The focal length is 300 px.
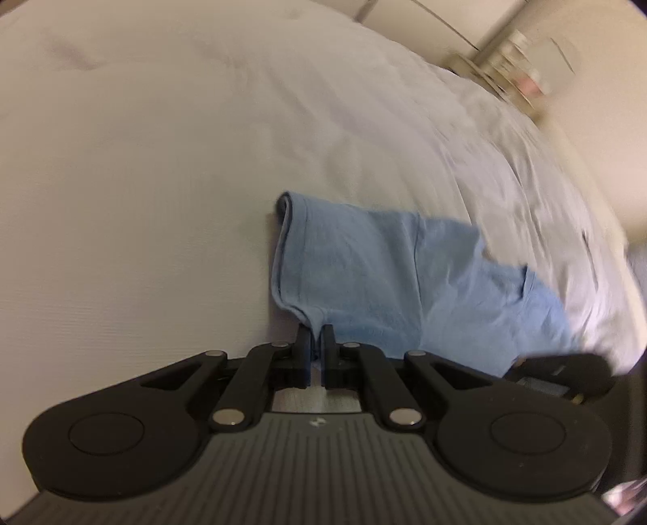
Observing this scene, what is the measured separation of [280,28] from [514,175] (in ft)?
2.085

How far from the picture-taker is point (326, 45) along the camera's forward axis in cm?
48.9

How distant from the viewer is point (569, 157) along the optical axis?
102.4 centimetres

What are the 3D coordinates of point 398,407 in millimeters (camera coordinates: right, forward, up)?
(19, 65, -34)

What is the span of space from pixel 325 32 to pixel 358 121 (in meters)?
0.373

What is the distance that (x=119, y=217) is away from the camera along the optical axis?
16.1 cm

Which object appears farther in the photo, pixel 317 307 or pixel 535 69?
pixel 535 69

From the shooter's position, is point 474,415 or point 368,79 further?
point 368,79

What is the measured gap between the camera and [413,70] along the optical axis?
0.721 metres

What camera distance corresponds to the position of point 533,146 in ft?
2.494

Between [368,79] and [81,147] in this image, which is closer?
[81,147]

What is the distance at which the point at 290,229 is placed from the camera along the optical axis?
211 millimetres

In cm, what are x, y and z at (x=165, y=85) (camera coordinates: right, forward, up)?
(-14.5, 22.0, 16.9)

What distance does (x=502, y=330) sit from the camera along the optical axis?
0.325 m

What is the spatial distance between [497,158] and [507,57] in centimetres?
153.0

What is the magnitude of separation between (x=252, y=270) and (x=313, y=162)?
147 mm

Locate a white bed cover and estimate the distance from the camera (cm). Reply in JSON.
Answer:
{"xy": [161, 161], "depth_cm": 19.3}

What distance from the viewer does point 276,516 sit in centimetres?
3.7
